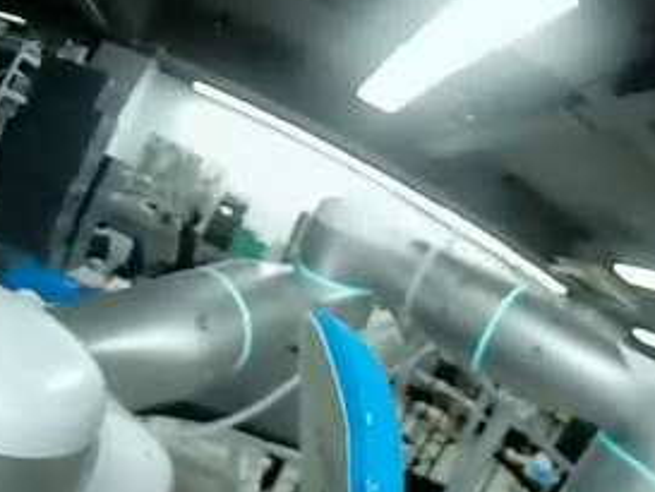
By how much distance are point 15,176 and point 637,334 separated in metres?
6.574

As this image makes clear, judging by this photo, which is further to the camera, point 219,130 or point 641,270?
point 219,130

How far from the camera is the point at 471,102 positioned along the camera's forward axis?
435.9 cm

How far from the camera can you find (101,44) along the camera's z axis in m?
5.070

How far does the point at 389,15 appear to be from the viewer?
354.2 centimetres

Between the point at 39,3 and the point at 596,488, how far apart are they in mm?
6563

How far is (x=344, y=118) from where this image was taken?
5.566 m

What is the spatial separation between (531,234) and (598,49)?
11.021 ft

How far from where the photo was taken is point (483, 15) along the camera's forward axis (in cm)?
186.4

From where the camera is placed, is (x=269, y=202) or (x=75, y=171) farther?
(x=269, y=202)

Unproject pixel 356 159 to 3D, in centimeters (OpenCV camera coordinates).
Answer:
(31.0, -97.4, 564.1)

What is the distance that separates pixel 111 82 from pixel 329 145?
4.094 metres

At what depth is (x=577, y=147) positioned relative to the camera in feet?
12.965

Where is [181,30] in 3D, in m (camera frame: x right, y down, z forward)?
(-1.666, -2.547, 5.314)

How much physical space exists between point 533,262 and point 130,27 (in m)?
5.512

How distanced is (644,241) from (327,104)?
12.283 feet

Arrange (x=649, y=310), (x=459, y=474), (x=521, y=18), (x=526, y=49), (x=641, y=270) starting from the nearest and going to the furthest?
(x=521, y=18)
(x=459, y=474)
(x=526, y=49)
(x=641, y=270)
(x=649, y=310)

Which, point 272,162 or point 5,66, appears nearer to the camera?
point 5,66

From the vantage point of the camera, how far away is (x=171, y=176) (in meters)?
5.318

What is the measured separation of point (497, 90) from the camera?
3.910 metres

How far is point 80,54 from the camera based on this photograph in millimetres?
4881

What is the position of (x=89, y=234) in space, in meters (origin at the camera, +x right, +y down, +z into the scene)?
(-0.968, -0.089, 1.929)

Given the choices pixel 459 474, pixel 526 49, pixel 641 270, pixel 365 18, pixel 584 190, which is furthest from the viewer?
pixel 584 190
